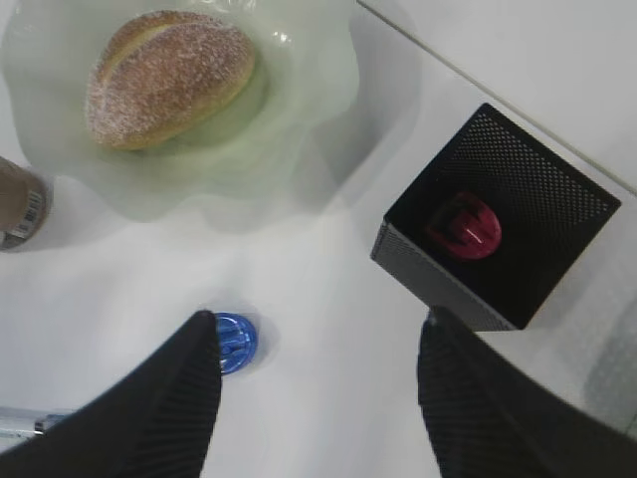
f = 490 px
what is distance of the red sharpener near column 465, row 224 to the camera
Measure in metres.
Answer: 0.292m
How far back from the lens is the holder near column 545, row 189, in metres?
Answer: 0.232m
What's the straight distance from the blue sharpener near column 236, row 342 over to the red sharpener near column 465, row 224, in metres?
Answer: 0.153m
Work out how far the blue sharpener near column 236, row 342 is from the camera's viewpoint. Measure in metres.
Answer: 0.291m
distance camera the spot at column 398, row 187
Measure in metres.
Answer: 0.324m
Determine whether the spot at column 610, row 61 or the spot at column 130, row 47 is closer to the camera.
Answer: The spot at column 130, row 47
